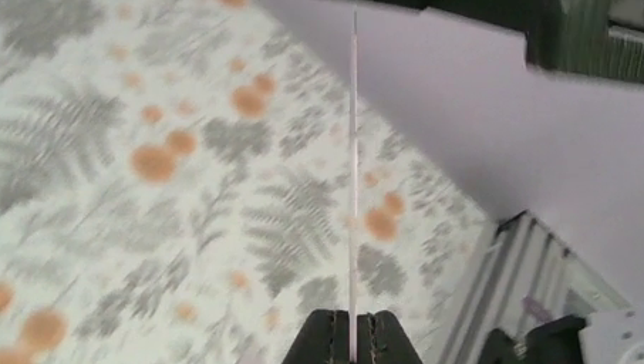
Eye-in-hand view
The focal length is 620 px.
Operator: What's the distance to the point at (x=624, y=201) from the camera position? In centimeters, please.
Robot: 75.2
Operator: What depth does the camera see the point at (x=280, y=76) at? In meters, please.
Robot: 0.725
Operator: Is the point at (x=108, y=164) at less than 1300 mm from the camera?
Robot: yes
